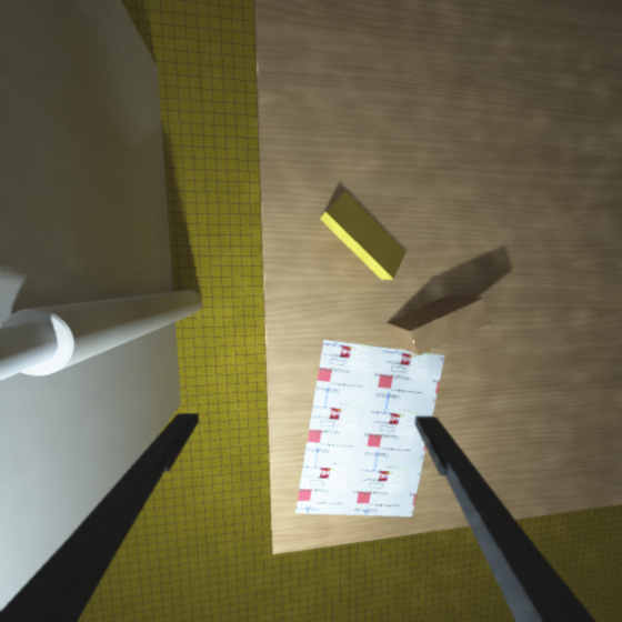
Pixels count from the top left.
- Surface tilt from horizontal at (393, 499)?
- 0 degrees
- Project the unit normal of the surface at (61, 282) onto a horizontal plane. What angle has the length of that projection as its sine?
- 90 degrees
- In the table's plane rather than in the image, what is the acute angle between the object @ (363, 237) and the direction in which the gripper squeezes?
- 42 degrees
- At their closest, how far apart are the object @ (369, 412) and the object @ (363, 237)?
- 10.8 centimetres
